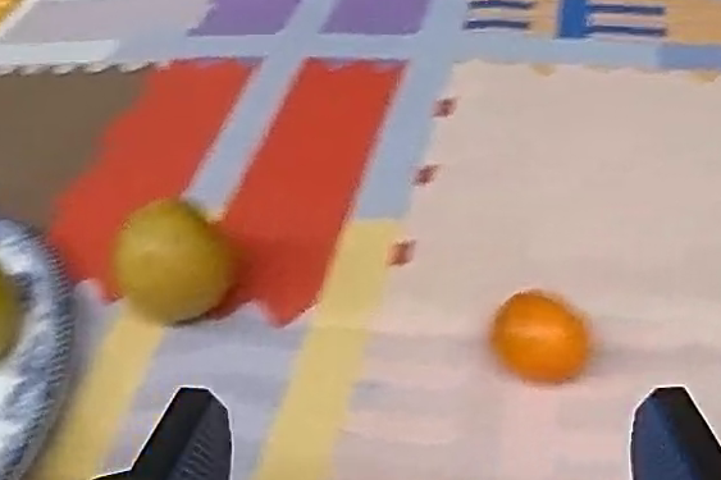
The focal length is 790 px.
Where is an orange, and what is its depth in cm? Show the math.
Pixel: (535, 333)
Edge pixels: (494, 315), (587, 361)
Apparent size = sqrt((587 - 494)**2 + (361 - 315)**2) = 104 px
Real size ~ 3.6 cm
Distance from the camera = focal length * real size / apparent size = 790 * 3.6 / 104 = 27.3 cm
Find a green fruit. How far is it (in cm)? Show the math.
Pixel: (173, 264)
Edge pixels: (129, 218), (213, 307)
Apparent size = sqrt((213 - 129)**2 + (307 - 218)**2) = 122 px
Real size ~ 4.8 cm
Distance from the camera = focal length * real size / apparent size = 790 * 4.8 / 122 = 31.1 cm
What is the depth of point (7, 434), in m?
0.262
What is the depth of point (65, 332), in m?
0.296
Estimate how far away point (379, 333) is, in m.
0.300
